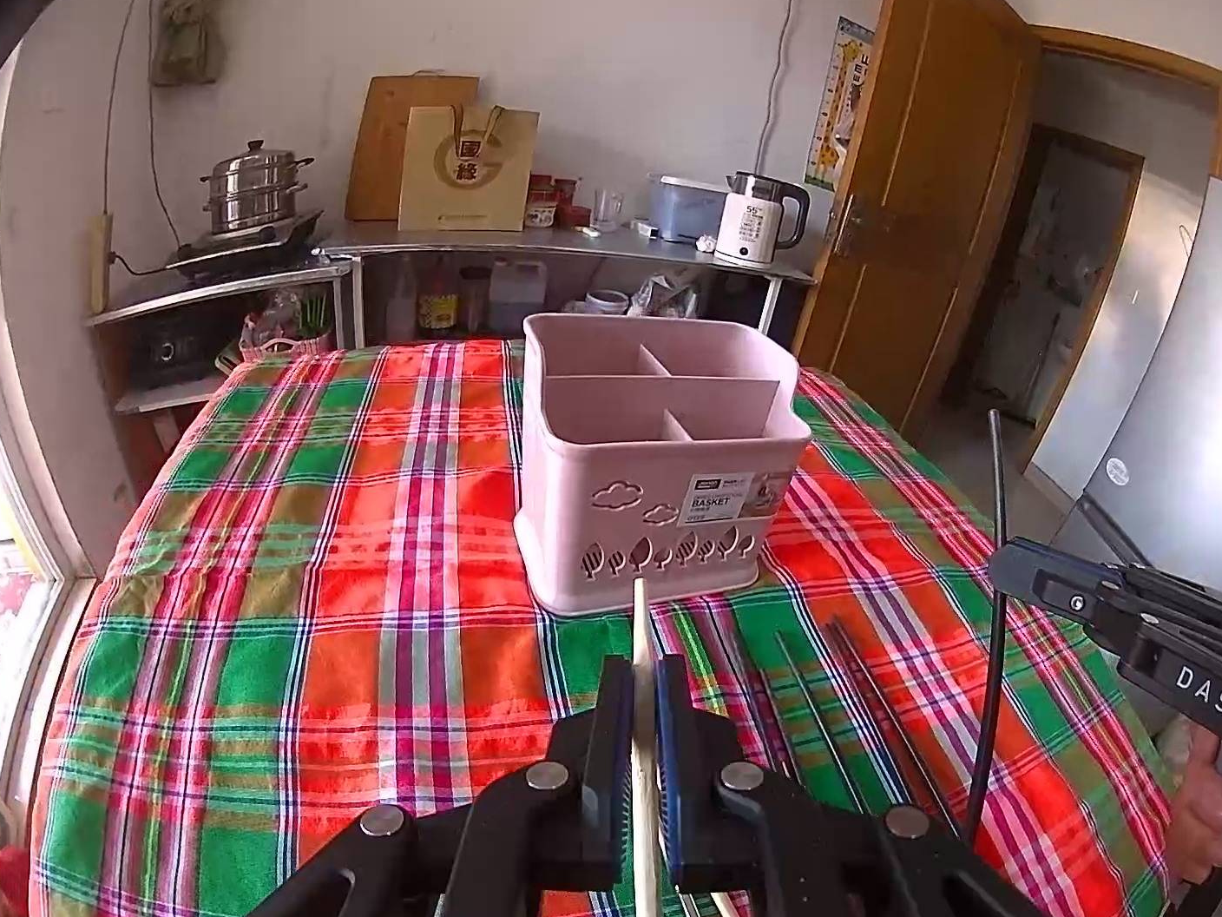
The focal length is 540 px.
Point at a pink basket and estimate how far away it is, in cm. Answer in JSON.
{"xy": [654, 481], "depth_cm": 25.8}
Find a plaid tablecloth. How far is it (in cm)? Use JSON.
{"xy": [351, 620], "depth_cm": 25.5}
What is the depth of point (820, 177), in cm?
144.6
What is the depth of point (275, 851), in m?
0.155
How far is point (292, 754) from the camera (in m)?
0.191
